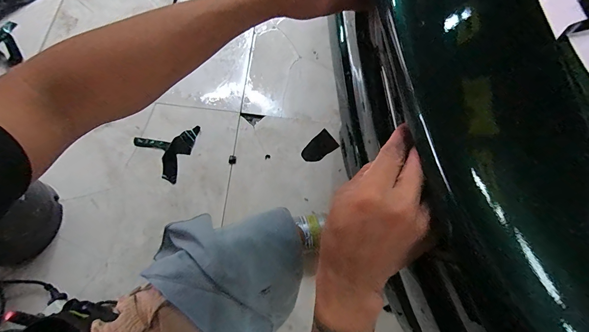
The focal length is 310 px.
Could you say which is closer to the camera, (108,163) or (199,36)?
(199,36)

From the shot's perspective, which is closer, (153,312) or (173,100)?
(153,312)

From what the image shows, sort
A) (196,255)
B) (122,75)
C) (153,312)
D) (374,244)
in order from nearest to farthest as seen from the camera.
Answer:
(374,244), (122,75), (153,312), (196,255)

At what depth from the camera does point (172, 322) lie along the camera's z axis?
414 mm

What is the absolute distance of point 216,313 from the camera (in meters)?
0.426

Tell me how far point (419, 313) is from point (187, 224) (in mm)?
369

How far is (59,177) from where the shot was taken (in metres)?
0.759

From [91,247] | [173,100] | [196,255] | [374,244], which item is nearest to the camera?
[374,244]

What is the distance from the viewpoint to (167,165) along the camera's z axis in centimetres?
81.0

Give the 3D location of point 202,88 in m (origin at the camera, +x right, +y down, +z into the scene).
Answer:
(-0.274, -0.230, 0.910)

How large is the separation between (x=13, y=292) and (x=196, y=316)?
0.549m

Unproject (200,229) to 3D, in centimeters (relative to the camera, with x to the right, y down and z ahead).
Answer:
(-15.4, 10.3, 49.9)

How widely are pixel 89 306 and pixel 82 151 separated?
409 millimetres

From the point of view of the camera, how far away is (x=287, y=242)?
0.499m

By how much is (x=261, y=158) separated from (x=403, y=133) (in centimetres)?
63.3

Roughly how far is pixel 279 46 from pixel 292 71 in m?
0.097

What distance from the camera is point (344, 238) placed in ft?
0.715

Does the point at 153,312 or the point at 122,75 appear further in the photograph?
the point at 153,312

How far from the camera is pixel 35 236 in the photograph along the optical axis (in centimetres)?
68.7

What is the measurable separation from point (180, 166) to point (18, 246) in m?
0.378

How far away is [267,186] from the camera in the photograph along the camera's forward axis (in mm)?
827

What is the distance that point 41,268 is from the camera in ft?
2.291

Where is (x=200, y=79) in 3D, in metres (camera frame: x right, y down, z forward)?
(-0.279, -0.255, 0.903)
